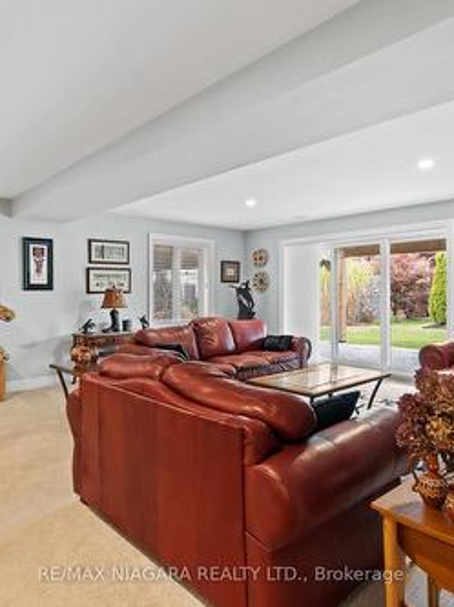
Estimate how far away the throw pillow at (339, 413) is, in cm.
190.9
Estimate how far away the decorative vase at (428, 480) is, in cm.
135.0
